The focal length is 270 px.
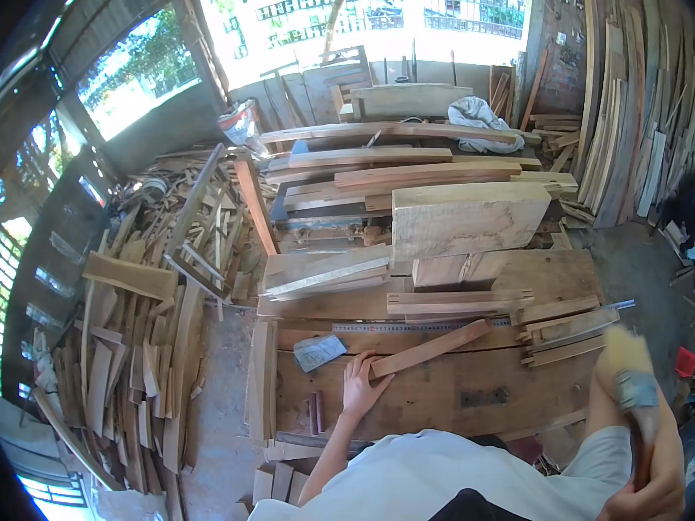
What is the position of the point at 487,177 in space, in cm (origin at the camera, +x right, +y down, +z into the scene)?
(47.9, -28.8, 79.7)

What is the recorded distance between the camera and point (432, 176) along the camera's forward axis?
836 mm

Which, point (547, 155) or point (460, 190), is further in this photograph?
point (547, 155)

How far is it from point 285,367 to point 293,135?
3.217 ft

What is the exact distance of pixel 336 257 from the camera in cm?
60.2

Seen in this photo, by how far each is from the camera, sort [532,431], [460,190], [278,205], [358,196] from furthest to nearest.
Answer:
[278,205]
[358,196]
[532,431]
[460,190]

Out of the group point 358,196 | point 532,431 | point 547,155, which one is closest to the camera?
point 532,431

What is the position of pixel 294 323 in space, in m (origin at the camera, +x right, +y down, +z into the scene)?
(-0.140, 0.167, 0.685)

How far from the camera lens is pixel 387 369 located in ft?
1.779

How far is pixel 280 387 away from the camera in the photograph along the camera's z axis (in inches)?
22.74

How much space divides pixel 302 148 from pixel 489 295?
0.991 metres

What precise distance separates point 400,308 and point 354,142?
76.5 cm

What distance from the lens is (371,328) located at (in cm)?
63.6

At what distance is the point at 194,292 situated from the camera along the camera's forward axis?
72.30 inches

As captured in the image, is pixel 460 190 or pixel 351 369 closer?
pixel 460 190

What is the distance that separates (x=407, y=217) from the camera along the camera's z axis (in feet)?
1.217

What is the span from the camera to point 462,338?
53.5 cm

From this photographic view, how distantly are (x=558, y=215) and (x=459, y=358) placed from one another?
2.381ft

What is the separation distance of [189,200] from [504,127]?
1555 millimetres

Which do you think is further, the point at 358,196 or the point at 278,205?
the point at 278,205

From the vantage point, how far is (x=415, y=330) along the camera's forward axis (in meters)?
0.604

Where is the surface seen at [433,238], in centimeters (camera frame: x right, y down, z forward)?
(13.8, -3.5, 41.2)

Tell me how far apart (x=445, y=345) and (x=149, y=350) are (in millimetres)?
1963
